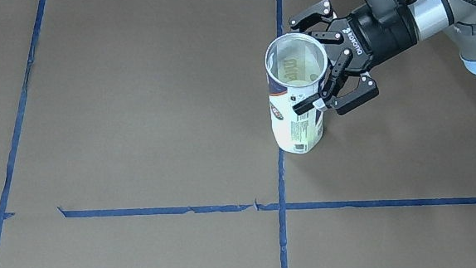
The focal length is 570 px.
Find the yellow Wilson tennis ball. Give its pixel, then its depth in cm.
(291, 66), 76.5 cm
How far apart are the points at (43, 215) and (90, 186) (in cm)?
7.4
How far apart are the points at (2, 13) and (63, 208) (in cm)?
37.5
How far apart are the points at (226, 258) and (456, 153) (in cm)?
38.0
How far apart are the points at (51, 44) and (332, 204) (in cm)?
52.3
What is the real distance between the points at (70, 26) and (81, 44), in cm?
4.1
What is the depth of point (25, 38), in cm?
92.8
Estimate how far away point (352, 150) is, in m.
0.88
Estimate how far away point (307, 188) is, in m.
0.84
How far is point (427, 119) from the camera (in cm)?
90.6
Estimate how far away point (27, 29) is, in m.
0.93
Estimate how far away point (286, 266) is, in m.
0.80
